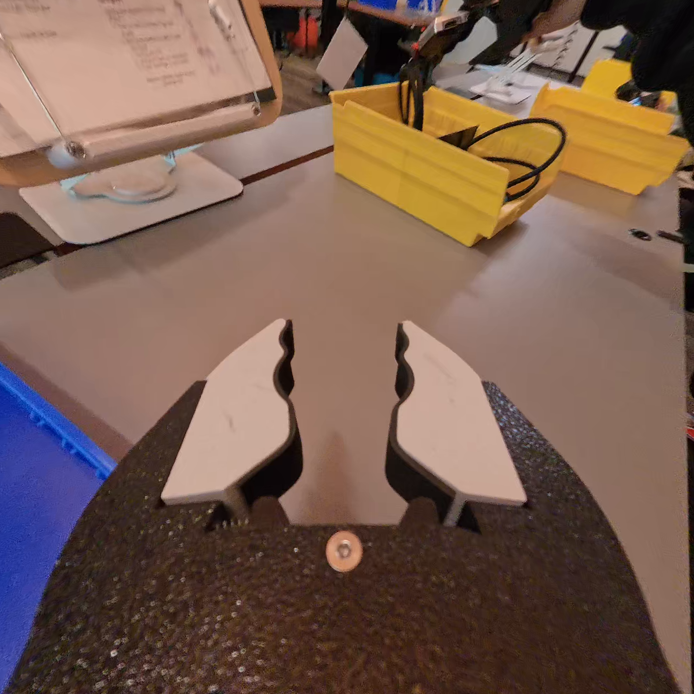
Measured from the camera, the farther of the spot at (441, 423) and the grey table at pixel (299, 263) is the grey table at pixel (299, 263).
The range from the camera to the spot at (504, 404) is 8.3 centimetres.
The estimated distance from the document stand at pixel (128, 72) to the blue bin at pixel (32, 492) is 33.2 centimetres.
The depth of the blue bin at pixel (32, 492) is 18.2 centimetres.
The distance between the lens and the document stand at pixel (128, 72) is 25.3 centimetres.
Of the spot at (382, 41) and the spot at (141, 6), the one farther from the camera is the spot at (382, 41).
